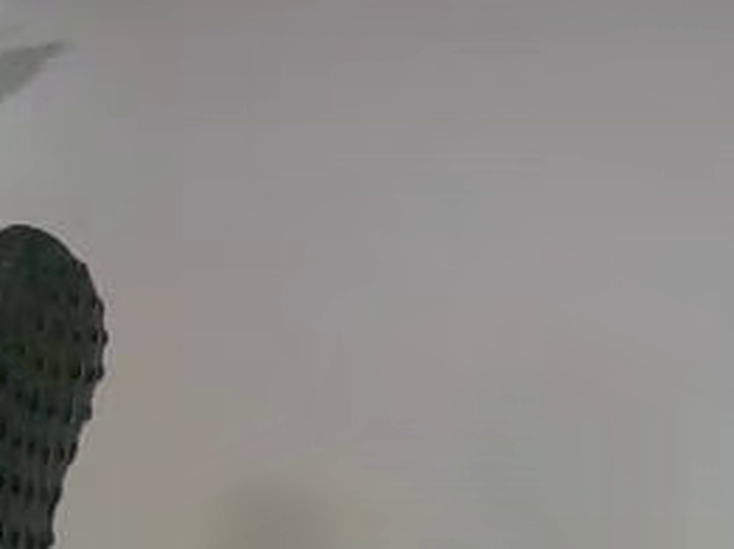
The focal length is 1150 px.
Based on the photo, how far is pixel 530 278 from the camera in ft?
0.821

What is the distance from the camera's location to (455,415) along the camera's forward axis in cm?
21.8

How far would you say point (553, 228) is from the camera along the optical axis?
0.266m

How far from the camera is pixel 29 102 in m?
0.346

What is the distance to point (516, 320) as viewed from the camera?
0.784 feet

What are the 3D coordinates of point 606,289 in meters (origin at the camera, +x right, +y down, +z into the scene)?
(0.052, 0.003, 0.245)

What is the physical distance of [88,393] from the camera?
0.327ft

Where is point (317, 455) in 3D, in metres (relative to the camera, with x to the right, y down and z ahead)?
(-0.009, 0.033, 0.213)

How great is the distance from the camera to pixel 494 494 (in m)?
0.202

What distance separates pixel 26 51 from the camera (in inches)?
14.90

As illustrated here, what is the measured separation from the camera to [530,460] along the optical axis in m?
0.207
